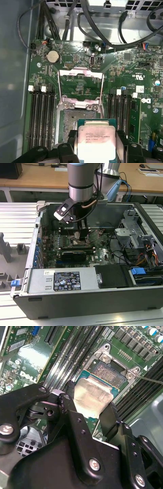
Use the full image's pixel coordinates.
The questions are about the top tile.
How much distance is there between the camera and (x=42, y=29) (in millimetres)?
249

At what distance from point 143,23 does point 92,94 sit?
15.7 centimetres

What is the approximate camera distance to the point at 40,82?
22.7 cm

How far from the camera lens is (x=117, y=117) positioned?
21.0cm

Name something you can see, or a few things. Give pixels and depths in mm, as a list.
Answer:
- cpu cover (80, 72): 218 mm

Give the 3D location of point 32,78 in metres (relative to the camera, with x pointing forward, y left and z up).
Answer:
(0.229, 0.082, 0.005)

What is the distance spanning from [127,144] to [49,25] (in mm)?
224

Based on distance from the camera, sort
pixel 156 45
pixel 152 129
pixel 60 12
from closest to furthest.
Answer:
pixel 152 129
pixel 156 45
pixel 60 12

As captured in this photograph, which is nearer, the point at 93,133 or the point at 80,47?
the point at 93,133

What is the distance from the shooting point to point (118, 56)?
0.22 m

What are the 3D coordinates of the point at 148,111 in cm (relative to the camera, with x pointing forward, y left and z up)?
(21.0, -10.8, -4.8)

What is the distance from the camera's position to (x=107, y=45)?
223 millimetres

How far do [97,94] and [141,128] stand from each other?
88mm

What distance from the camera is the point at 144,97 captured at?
0.21 m

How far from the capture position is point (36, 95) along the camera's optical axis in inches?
8.73

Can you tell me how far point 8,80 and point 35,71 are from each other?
53mm

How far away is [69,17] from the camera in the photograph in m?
0.24

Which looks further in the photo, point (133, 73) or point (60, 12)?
point (60, 12)
